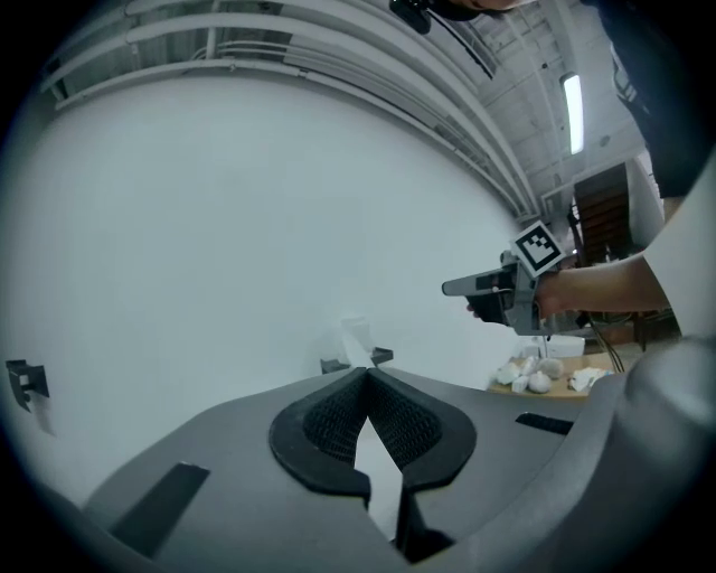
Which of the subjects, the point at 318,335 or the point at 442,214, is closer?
the point at 318,335

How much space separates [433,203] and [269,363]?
3.400 feet

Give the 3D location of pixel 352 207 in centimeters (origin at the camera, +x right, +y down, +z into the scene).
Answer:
(-2.6, -27.5, 56.3)

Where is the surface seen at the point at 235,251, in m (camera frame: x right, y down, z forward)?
(-0.304, -0.084, 0.353)

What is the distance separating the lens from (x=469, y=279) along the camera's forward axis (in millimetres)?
228

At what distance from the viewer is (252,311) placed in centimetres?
34.8

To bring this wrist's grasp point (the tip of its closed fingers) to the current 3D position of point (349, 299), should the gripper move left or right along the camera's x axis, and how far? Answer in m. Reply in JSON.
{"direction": "left", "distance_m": 0.038}

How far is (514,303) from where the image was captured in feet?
0.628

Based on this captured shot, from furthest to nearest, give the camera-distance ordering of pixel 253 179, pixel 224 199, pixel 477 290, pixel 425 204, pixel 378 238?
pixel 425 204
pixel 378 238
pixel 253 179
pixel 224 199
pixel 477 290

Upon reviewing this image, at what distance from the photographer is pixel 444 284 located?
25.0 cm

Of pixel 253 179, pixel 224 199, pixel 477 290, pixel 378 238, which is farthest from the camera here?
pixel 378 238

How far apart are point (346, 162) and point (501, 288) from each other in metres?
0.697

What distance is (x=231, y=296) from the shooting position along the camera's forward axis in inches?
13.01

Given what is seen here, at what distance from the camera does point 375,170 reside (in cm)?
67.9

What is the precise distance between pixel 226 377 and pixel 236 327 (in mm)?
116

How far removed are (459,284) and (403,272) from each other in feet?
1.235

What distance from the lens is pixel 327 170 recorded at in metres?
0.545

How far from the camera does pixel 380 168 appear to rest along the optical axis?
704mm

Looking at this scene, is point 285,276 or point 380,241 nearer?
point 285,276

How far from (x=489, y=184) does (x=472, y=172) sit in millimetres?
598

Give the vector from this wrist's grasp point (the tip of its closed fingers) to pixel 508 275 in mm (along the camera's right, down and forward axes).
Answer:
(206, -67, 88)

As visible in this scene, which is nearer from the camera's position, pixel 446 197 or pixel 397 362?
pixel 397 362

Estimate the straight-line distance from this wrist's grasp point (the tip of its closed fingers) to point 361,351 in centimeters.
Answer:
25.5

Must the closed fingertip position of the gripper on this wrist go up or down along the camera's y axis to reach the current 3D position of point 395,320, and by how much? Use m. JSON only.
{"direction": "down", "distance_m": 0.063}

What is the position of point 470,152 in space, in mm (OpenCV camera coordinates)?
(1129, -1365, 1281)

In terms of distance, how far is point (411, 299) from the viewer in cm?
59.9

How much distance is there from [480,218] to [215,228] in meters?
1.707
